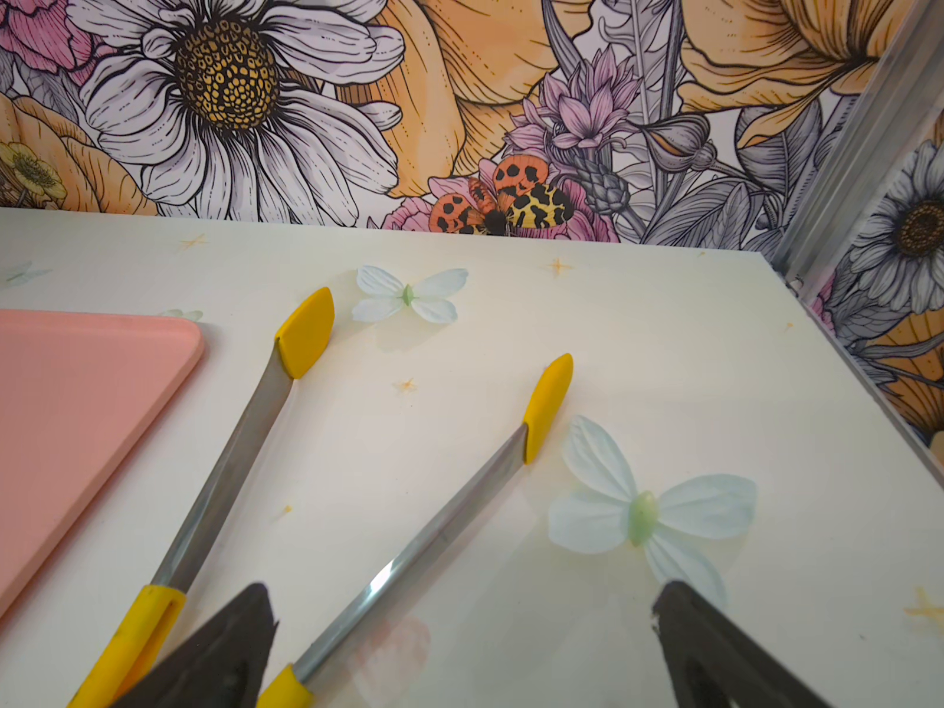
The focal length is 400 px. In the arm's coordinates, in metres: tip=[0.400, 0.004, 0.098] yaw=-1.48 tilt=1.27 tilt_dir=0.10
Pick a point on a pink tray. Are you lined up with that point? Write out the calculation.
Pink tray: pixel (41, 392)
Spot straight below the gripper: (471, 681)
Error right in the image: about -0.278 m
Error up in the image: about 0.139 m
Image right, in the arm's axes = (cos(yaw), sin(yaw)) = (cos(-1.48), sin(-1.48)) = (0.091, -0.996)
Image up, in the arm's axes = (-sin(yaw), cos(yaw)) = (0.996, 0.091)
Move = error right * image right + error up * image up = -0.278 * (0.091, -0.996) + 0.139 * (0.996, 0.091) = (0.113, 0.290) m
Goal = tip + move = (0.400, 0.004) + (0.113, 0.290) = (0.513, 0.294) m
Distance to move = sqrt(0.113^2 + 0.290^2) = 0.311 m
Lined up (within 0.02 m)? 0.311 >= 0.02, so no
